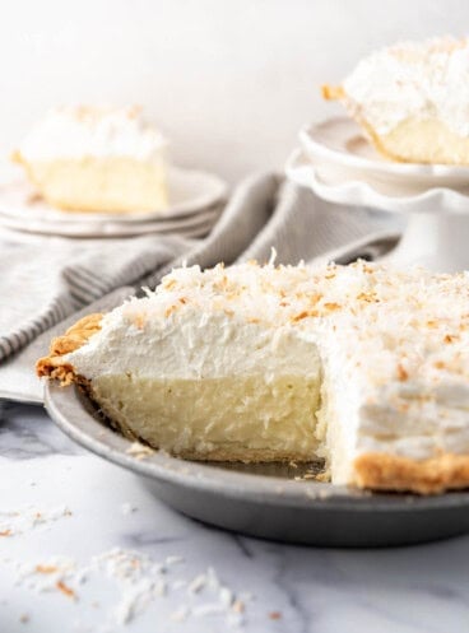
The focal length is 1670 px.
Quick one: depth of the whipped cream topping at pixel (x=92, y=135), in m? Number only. 1.26
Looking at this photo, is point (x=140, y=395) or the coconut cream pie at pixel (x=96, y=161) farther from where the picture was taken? coconut cream pie at pixel (x=96, y=161)
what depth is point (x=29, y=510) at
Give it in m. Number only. 0.79
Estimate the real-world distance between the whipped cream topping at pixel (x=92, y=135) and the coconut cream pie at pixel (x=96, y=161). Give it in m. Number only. 0.02
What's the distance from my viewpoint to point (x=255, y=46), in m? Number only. 1.34
